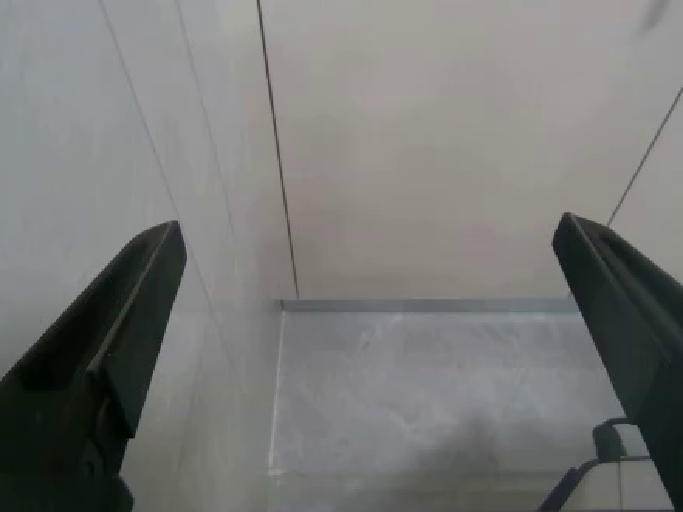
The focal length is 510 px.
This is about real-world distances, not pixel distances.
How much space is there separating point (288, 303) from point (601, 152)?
479mm

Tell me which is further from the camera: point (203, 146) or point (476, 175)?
point (476, 175)

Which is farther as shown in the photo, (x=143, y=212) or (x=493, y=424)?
(x=493, y=424)

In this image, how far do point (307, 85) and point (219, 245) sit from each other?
165mm

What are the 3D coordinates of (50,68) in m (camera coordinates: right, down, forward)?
(-0.094, -0.060, 0.161)

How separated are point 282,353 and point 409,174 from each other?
1.204 ft

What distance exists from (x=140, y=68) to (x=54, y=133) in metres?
0.080

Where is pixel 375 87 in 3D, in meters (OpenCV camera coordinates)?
(0.030, -0.150, 0.450)

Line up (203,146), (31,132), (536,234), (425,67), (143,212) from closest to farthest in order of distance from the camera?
1. (31,132)
2. (143,212)
3. (203,146)
4. (425,67)
5. (536,234)

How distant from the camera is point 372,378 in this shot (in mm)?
749

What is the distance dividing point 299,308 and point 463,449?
0.319m

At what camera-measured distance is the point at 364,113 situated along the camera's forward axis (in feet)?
1.548

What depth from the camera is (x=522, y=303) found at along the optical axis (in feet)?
2.671

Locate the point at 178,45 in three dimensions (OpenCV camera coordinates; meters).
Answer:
(-0.091, -0.118, 0.281)

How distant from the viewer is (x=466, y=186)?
554mm

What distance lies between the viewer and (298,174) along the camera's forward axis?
0.526 m

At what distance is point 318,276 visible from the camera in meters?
0.669

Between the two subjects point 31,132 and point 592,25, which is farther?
point 592,25

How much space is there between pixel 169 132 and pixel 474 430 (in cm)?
60.0

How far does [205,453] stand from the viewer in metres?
0.367

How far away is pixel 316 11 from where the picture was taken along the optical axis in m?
0.394

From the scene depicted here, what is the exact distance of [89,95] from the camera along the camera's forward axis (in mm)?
185

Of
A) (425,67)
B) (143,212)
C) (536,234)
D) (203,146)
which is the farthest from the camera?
(536,234)
